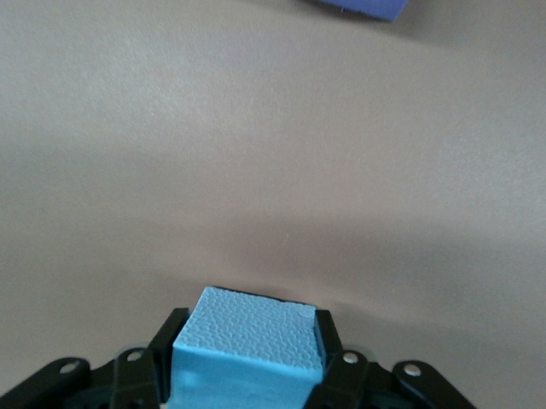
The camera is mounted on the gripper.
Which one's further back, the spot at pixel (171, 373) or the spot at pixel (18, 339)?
The spot at pixel (18, 339)
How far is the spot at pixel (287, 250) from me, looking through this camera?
180 mm
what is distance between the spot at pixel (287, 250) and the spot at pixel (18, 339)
171 mm
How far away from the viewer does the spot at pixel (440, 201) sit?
173 mm
